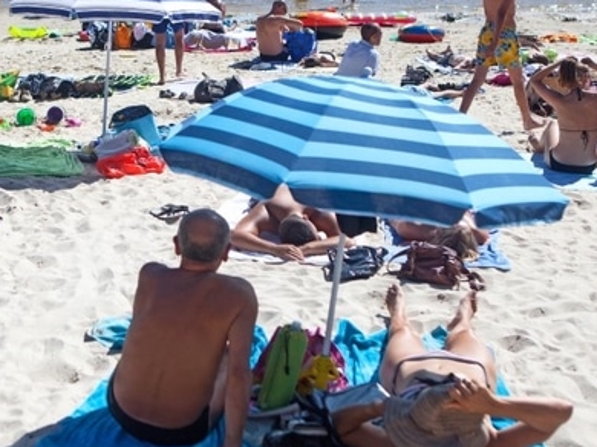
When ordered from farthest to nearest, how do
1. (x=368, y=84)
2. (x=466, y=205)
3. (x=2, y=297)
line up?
(x=2, y=297)
(x=368, y=84)
(x=466, y=205)

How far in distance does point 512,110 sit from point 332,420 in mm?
6526

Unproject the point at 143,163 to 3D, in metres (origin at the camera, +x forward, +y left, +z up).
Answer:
(7.25, 1.20, 0.47)

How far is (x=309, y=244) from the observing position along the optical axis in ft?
18.9

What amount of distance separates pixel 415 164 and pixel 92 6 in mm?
3957

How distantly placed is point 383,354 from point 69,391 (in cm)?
138

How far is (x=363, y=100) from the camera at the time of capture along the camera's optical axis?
369 centimetres

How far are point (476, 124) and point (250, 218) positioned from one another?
235 cm

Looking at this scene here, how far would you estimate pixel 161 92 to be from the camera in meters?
9.83

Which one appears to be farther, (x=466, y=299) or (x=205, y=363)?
(x=466, y=299)

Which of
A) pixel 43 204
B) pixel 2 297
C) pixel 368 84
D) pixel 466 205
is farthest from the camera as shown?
pixel 43 204

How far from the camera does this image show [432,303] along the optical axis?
5148 mm

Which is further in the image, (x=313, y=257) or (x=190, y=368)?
(x=313, y=257)

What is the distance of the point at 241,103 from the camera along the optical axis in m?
3.75

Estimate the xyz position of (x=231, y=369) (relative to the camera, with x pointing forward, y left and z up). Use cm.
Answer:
(344, 24, -53)

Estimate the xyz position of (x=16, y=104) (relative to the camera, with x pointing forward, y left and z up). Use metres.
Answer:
(9.42, 2.88, 1.21)

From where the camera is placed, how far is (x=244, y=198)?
672 centimetres

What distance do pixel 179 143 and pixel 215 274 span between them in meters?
0.54

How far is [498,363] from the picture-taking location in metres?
4.56

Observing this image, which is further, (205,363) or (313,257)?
(313,257)

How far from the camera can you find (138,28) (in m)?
12.6

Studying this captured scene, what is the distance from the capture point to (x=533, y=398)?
134 inches

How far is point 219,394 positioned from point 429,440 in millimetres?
803
